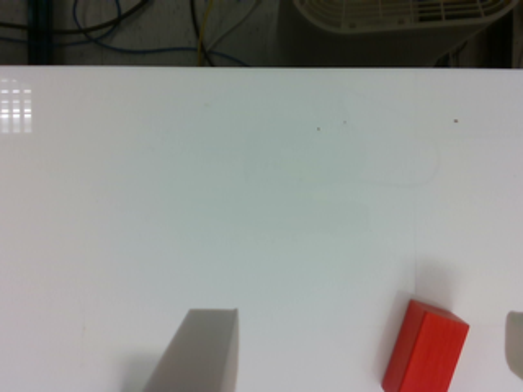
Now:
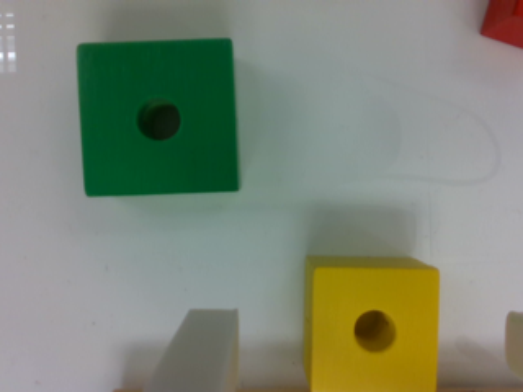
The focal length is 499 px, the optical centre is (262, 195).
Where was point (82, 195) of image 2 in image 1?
out of view
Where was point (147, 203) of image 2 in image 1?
out of view
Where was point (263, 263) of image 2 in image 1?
out of view
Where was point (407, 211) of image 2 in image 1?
out of view
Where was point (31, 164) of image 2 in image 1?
out of view
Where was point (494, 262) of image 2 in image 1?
out of view
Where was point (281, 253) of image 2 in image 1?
out of view
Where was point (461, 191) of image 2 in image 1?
out of view
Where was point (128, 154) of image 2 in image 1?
out of view
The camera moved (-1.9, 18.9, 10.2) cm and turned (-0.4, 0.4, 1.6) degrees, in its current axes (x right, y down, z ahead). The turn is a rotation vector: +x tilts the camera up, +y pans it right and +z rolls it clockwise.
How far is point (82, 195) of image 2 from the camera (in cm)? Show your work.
In image 1: out of view, so can't triangulate
Depth ≈ 22.4 cm
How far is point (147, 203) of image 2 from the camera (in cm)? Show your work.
In image 1: out of view, so can't triangulate
Depth ≈ 22.5 cm
